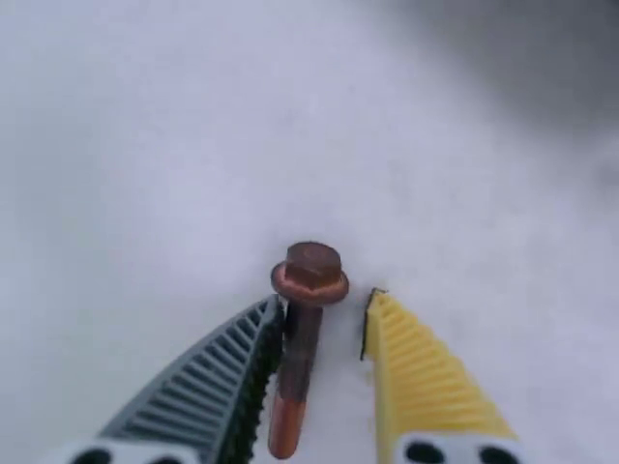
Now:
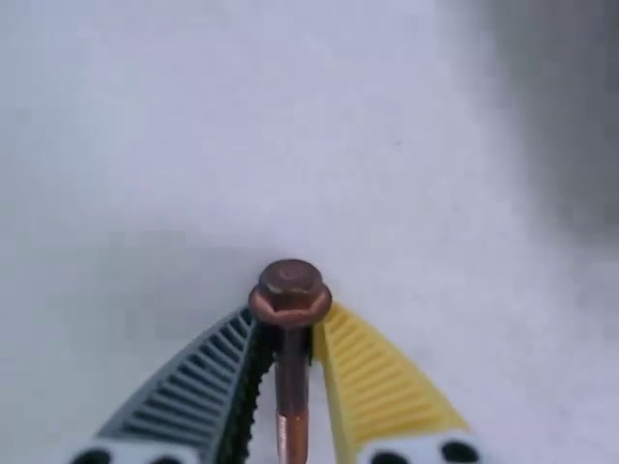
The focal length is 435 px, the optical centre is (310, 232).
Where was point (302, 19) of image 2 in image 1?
[192, 60]
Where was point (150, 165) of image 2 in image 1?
[131, 233]
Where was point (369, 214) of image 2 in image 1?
[328, 203]
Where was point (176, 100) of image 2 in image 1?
[127, 170]
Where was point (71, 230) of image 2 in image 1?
[96, 311]
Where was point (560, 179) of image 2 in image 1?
[499, 93]
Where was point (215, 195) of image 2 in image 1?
[190, 238]
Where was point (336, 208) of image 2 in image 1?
[295, 209]
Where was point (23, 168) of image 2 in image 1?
[44, 272]
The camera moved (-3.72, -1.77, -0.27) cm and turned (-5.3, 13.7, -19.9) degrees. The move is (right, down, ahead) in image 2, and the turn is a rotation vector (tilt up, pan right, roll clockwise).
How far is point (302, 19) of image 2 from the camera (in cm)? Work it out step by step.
In image 1: (192, 60)
Lens distortion: small
Without the rotation = (192, 60) rotated by (5.3, -13.7, 19.9) degrees = (149, -59)
Disparity in x = 149 - 302 = -153 px
Pixels from centre = 149 - 310 = -161 px
Depth = (focal length · move right - pixels from centre · move ahead) / disparity = (435 · (-3.72) - (-161) · (-0.27)) / (-153) = (-1618.2 - 43.47) / (-153) = -1661.67 / (-153) = 10.9 cm
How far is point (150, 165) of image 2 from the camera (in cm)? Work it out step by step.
In image 1: (131, 233)
Lens distortion: small
Without the rotation = (131, 233) rotated by (5.3, -13.7, 19.9) degrees = (12, 100)
Disparity in x = 12 - 150 = -138 px
Pixels from centre = 12 - 310 = -298 px
Depth = (focal length · move right - pixels from centre · move ahead) / disparity = (435 · (-3.72) - (-298) · (-0.27)) / (-138) = (-1618.2 - 80.46) / (-138) = -1698.66 / (-138) = 12.3 cm
